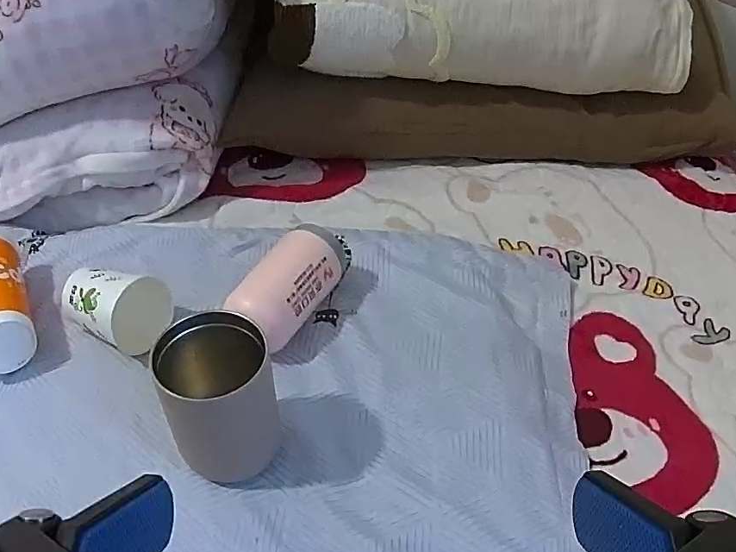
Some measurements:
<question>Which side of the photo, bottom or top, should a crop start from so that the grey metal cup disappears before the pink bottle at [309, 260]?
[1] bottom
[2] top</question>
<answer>[1] bottom</answer>
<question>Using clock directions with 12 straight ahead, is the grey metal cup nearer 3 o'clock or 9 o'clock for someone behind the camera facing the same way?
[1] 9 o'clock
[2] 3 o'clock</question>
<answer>[1] 9 o'clock</answer>
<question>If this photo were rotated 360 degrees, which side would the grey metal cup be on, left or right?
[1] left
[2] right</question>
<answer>[1] left</answer>
